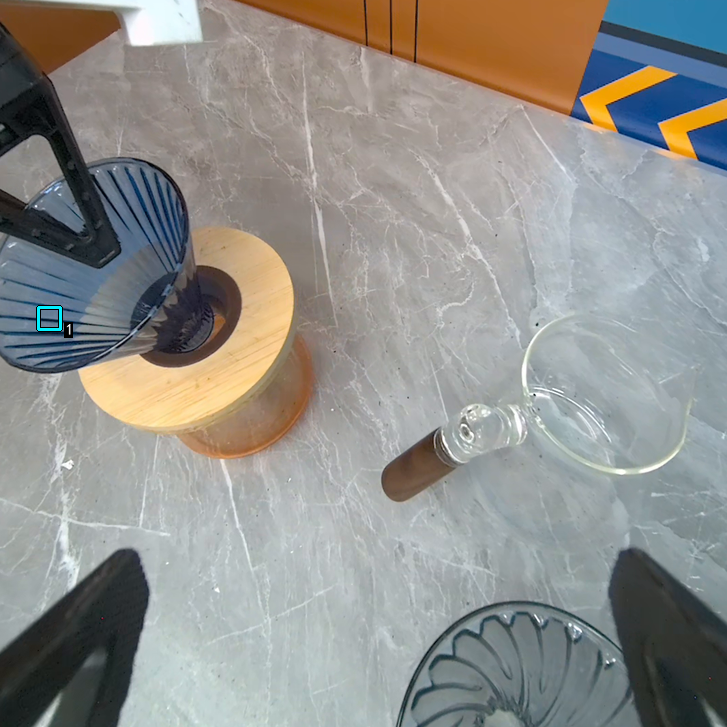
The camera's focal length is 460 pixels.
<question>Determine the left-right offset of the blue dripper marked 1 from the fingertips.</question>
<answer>left: 6 inches</answer>
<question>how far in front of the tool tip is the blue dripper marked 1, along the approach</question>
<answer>5 inches</answer>
